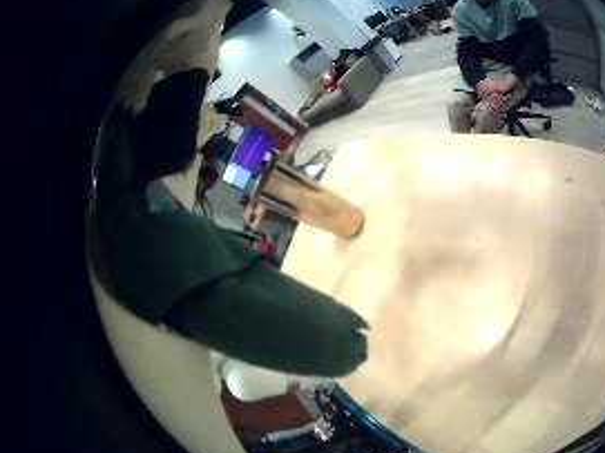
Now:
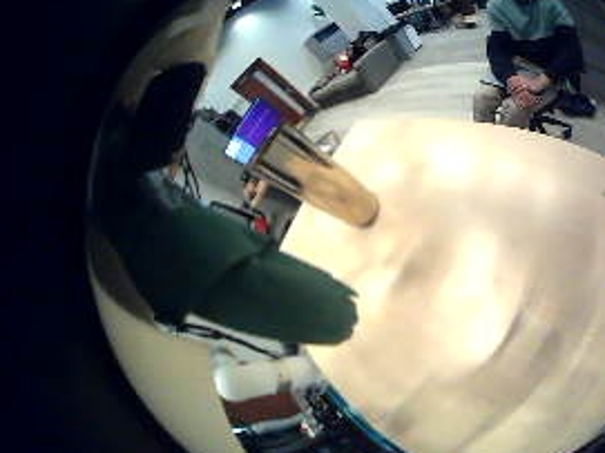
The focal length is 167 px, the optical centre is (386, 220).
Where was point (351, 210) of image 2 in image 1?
[340, 224]
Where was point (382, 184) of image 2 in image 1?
[368, 198]
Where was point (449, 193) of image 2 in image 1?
[423, 201]
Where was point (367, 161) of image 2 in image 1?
[353, 179]
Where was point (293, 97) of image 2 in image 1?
[283, 118]
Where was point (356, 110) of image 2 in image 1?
[343, 127]
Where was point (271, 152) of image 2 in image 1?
[268, 185]
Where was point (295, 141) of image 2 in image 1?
[287, 173]
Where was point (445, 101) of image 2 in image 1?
[427, 110]
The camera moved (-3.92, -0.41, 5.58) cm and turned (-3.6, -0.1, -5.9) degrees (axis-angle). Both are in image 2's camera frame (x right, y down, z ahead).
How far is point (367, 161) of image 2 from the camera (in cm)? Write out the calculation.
In image 1: (353, 179)
Lens distortion: small
Corrected for the turn = (353, 179) rotated by (3.6, 0.1, 5.9) degrees = (358, 164)
Parallax in x = 358 - 367 = -9 px, too small to triangulate
Depth ~ 52.4 cm
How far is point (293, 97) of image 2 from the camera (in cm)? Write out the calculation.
In image 1: (283, 118)
Lens distortion: too large to triangulate
Depth ~ 307.9 cm
